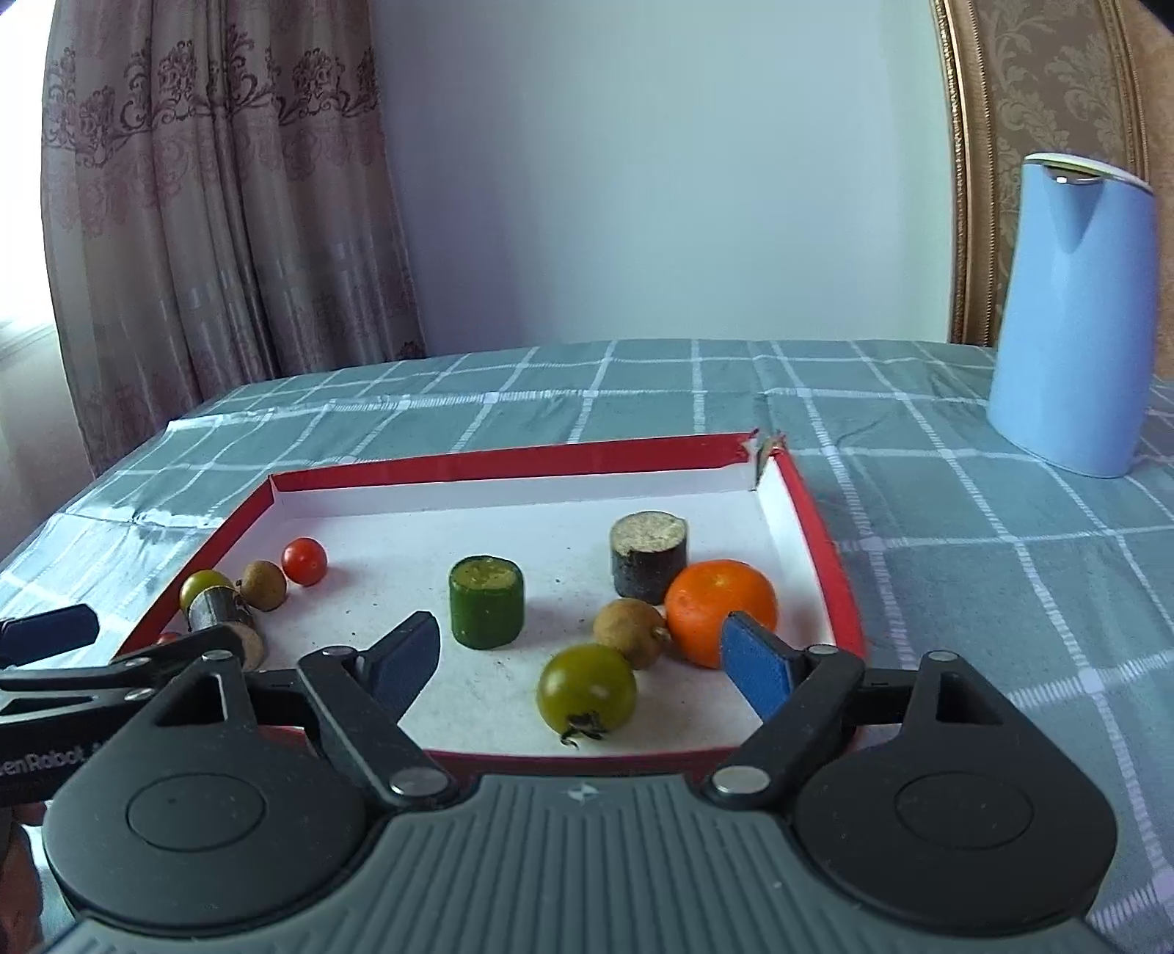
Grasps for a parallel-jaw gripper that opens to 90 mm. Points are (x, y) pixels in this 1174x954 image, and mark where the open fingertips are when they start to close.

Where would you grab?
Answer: [[429, 633], [552, 600]]

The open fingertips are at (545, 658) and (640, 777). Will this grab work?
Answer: Yes

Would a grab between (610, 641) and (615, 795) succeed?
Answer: No

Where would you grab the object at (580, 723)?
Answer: [[477, 715], [696, 688]]

